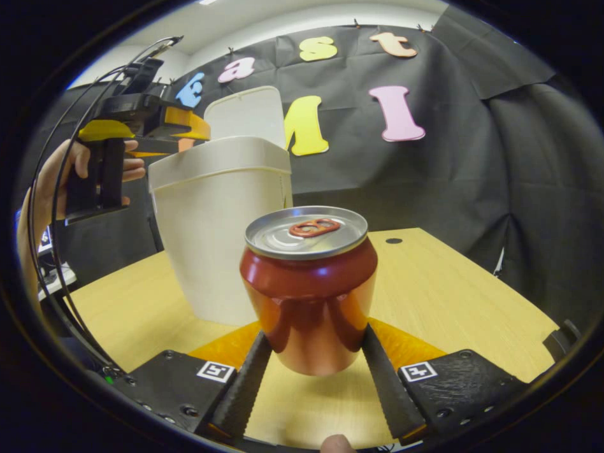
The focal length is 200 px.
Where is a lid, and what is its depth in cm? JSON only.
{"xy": [332, 227], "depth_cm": 8.9}
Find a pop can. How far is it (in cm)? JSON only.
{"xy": [309, 260], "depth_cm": 7.2}
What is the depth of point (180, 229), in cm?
23.2
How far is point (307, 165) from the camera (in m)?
0.727
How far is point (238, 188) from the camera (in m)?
0.219
